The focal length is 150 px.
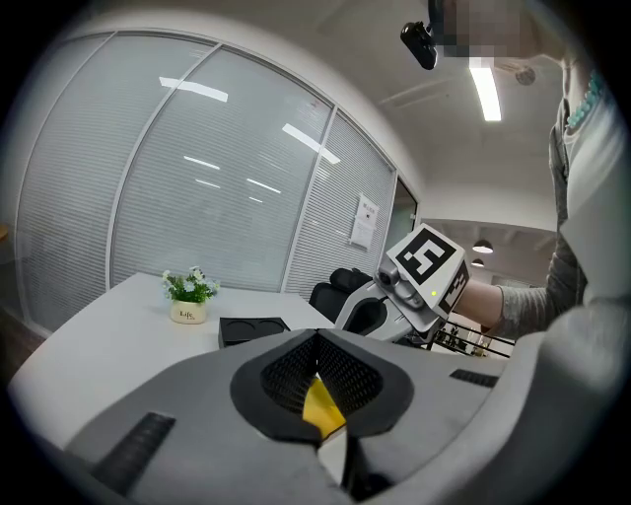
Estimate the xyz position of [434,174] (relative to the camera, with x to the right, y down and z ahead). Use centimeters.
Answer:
(217.8, -147.2, 214.2)

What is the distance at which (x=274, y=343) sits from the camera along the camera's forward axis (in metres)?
0.080

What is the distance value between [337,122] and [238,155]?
3.186ft

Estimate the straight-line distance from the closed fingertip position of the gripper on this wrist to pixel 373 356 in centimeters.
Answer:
5.0

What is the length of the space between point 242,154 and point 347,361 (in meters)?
1.059

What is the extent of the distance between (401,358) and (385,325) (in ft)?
0.398

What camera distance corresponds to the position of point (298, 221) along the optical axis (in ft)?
3.378

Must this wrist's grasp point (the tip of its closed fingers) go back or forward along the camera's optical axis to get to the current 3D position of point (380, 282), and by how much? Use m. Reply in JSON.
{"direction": "forward", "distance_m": 0.088}

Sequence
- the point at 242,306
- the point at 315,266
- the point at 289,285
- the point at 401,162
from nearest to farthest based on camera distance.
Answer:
the point at 242,306 < the point at 289,285 < the point at 315,266 < the point at 401,162

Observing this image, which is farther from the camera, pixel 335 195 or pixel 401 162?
pixel 401 162

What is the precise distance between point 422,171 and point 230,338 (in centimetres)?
332.2

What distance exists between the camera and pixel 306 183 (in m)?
1.028

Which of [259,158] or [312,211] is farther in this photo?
[312,211]

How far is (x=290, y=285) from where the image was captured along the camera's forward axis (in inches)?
42.90

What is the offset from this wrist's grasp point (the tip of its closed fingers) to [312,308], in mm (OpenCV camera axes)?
(-38, 288, 777)

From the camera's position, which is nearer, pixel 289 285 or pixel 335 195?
pixel 289 285

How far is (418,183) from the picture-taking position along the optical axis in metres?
2.108

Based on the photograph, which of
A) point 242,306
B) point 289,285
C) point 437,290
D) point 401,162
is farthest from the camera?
point 401,162

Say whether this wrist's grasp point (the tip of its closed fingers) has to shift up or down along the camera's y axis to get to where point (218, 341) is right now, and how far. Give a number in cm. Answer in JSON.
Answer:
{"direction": "down", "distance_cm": 21.8}

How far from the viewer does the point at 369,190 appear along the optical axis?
1.453 meters

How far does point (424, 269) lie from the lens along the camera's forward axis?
13.8 cm

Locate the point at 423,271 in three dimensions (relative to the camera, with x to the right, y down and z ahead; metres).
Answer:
(0.114, 0.020, 0.139)

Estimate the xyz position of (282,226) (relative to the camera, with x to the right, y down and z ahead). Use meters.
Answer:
(-0.234, -0.183, 0.985)

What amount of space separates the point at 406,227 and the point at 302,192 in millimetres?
2151

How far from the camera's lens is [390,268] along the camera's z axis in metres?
0.176

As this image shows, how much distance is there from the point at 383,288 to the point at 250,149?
103.5 centimetres

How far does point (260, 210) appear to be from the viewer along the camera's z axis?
88.5 cm
